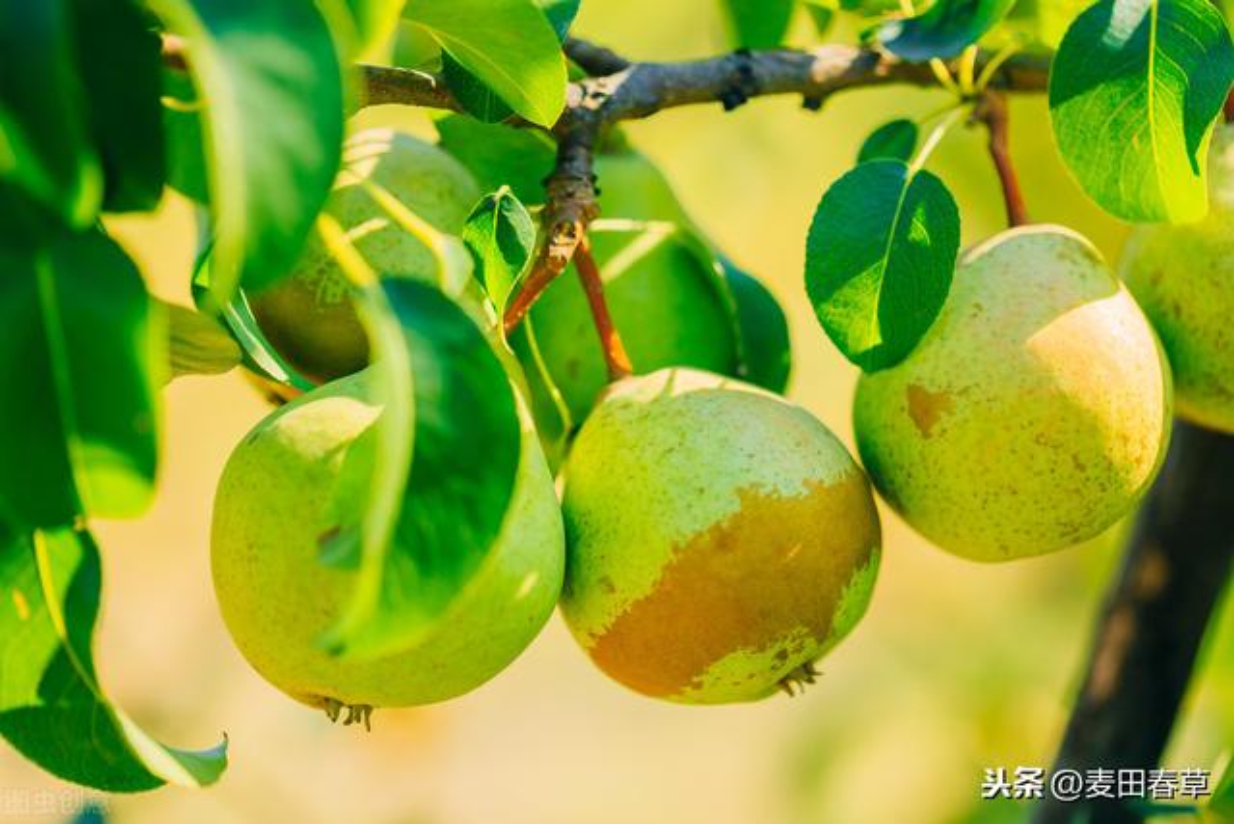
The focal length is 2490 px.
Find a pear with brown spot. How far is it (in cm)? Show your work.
Pixel: (712, 539)
Endpoints: (650, 377), (770, 693)
Span in pixels = sqrt((770 - 650)**2 + (693 - 377)**2) = 338 px
Physical span ~ 7.5 cm
Depth = focal length * physical span / span in pixels = 2490 * 7.5 / 338 = 55.3 cm
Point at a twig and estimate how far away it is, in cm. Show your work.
Pixel: (689, 74)
Endpoints: (172, 66), (1044, 74)
Span in pixels = sqrt((1044 - 172)**2 + (74 - 66)**2) = 872 px
Physical span ~ 21.6 cm
Depth = focal length * physical span / span in pixels = 2490 * 21.6 / 872 = 61.7 cm
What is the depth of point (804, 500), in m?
0.553
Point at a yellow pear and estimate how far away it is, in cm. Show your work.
Pixel: (1020, 404)
Endpoints: (936, 543), (1101, 261)
Span in pixels = sqrt((1101 - 936)**2 + (543 - 261)**2) = 327 px
Physical span ~ 7.5 cm
Depth = focal length * physical span / span in pixels = 2490 * 7.5 / 327 = 57.1 cm
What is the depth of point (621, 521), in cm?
54.8
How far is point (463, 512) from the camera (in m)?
0.430
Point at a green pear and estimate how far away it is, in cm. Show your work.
Pixel: (317, 591)
Endpoints: (216, 506), (536, 630)
Span in pixels = sqrt((536 - 216)**2 + (630 - 506)**2) = 343 px
Physical span ~ 7.0 cm
Depth = focal length * physical span / span in pixels = 2490 * 7.0 / 343 = 50.8 cm
